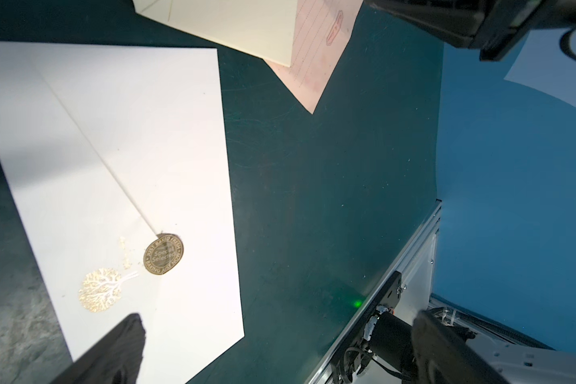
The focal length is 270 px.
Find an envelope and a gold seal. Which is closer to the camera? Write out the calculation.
Envelope: at (105, 120), depth: about 13.4 cm
Gold seal: at (164, 252), depth: about 17.0 cm
Compare the depths: 13.4 < 17.0
Answer: envelope
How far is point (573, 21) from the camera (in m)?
0.149
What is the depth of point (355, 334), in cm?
40.0
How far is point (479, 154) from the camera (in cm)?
47.8
